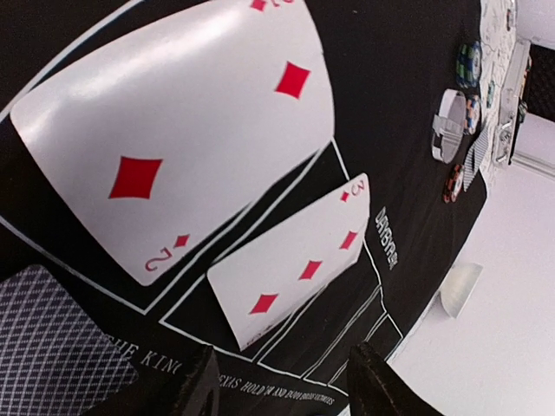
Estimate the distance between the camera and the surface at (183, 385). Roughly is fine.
0.07 m
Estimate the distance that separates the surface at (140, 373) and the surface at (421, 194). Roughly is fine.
0.22 m
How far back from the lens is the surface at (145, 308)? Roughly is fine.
0.08 m
